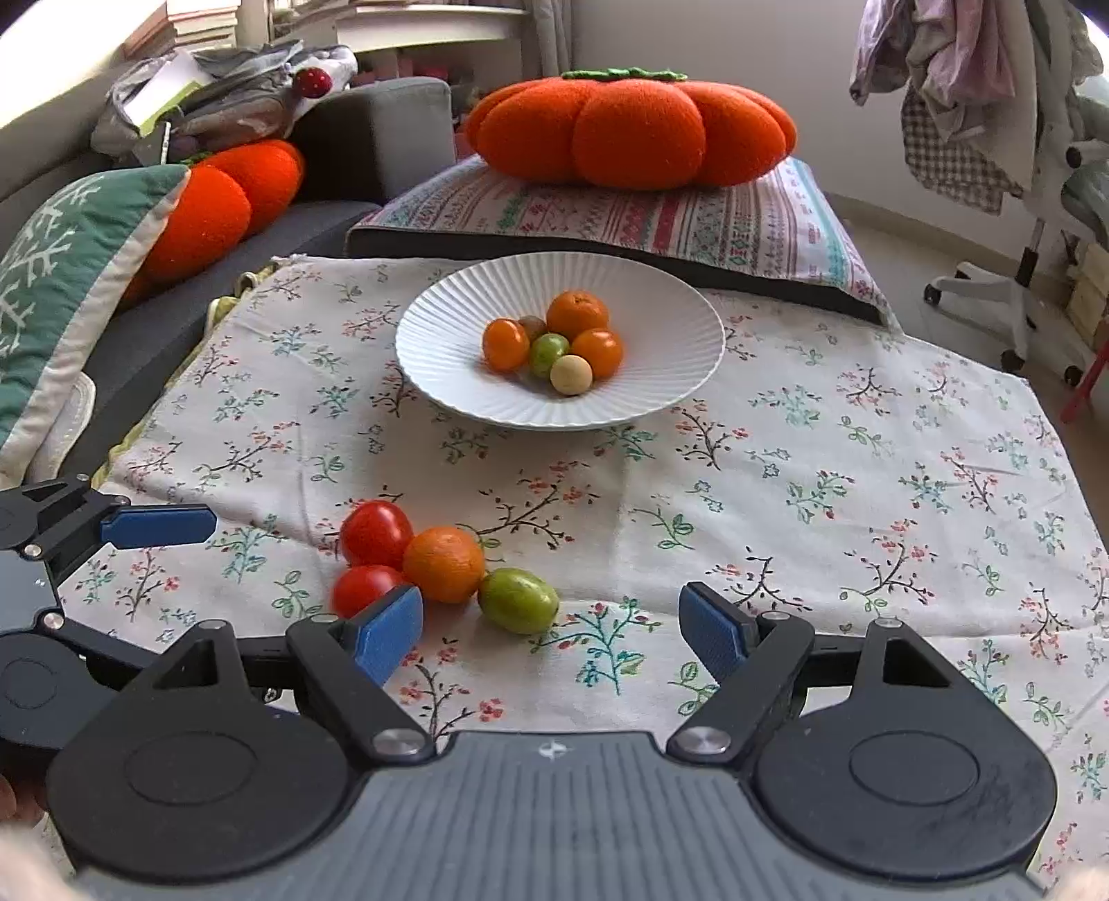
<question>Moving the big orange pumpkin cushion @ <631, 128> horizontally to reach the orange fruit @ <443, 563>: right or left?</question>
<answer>Left.</answer>
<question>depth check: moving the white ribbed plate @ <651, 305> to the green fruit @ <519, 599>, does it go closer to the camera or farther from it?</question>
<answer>Closer.</answer>
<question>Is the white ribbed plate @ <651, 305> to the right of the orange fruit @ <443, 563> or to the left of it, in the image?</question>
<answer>Right.</answer>
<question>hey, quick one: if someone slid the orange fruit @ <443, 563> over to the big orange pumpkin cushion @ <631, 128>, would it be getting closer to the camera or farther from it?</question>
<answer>Farther.</answer>
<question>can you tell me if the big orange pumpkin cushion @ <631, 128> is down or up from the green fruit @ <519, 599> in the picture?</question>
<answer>Up.</answer>
